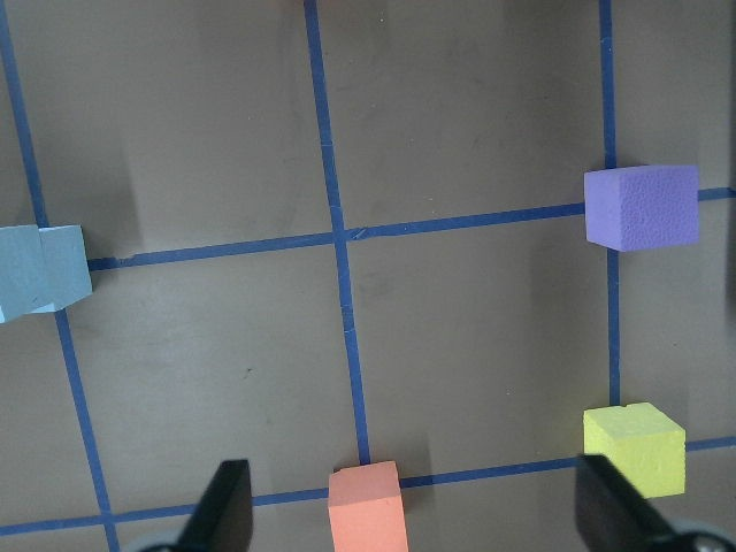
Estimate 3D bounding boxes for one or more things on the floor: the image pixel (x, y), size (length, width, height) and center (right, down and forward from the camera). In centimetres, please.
purple foam cube: [645, 207]; [6.5, 6.1, 6.3]; [21.5, -5.7, 43.0] cm

